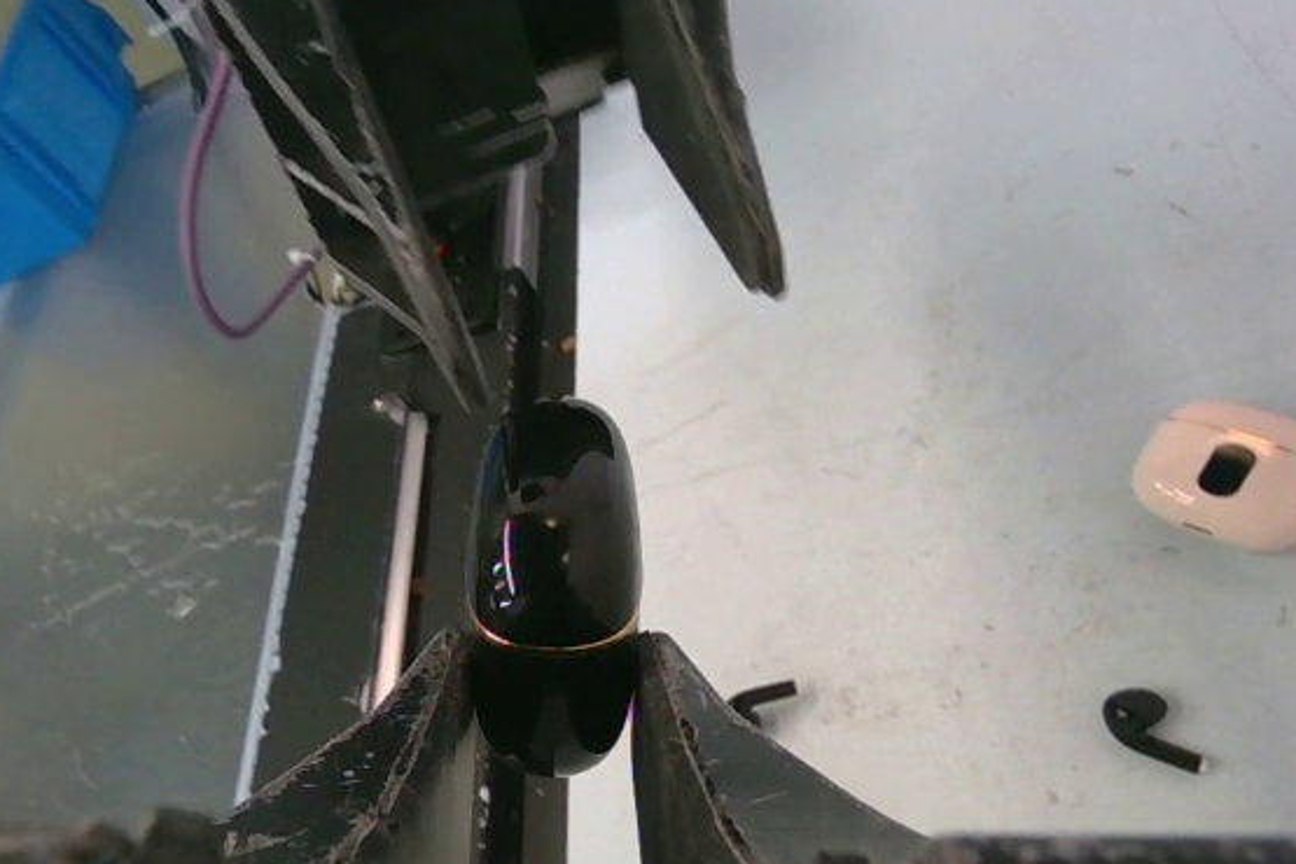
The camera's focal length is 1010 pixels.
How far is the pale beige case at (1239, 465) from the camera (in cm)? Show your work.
True span ≈ 4.4 cm
Edges: (1215, 538), (1258, 410)
Span in pixels = sqrt((1258 - 1215)^2 + (538 - 410)^2) = 135 px
Distance from the camera = focal length * true span / span in pixels = 1010 * 4.4 / 135 = 32.9 cm
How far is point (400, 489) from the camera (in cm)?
49.8
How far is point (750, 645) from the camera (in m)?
0.381
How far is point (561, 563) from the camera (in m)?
0.124
